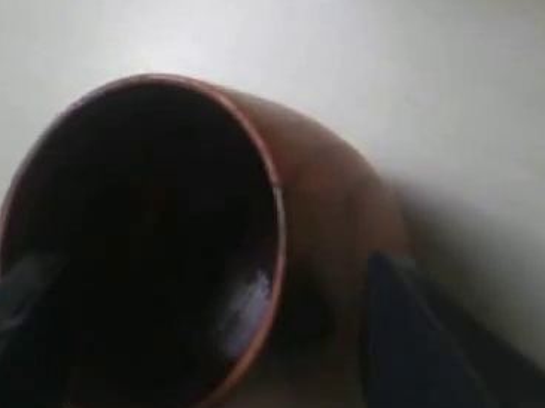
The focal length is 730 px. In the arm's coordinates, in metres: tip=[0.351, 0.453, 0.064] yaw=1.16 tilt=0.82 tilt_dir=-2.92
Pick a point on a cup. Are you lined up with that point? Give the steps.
Cup: pixel (197, 244)
Where the gripper would land if it went straight down: (382, 312)
Error right in the picture ≈ -0.042 m
Error up in the picture ≈ 0.016 m
Picture right, in the arm's axes = (cos(yaw), sin(yaw)) = (cos(1.16), sin(1.16)) = (0.399, 0.917)
Picture up, in the arm's axes = (-sin(yaw), cos(yaw)) = (-0.917, 0.399)
Move = error right × picture right + error up × picture up = -0.042 × (0.399, 0.917) + 0.016 × (-0.917, 0.399) = (-0.031, -0.032) m
Target = tip + move = (0.351, 0.453) + (-0.031, -0.032) = (0.320, 0.421) m
Length of the move = √((-0.031)² + (-0.032)²) = 0.045 m
Lined up (within 0.02 m)? 0.045 ≥ 0.02, so no
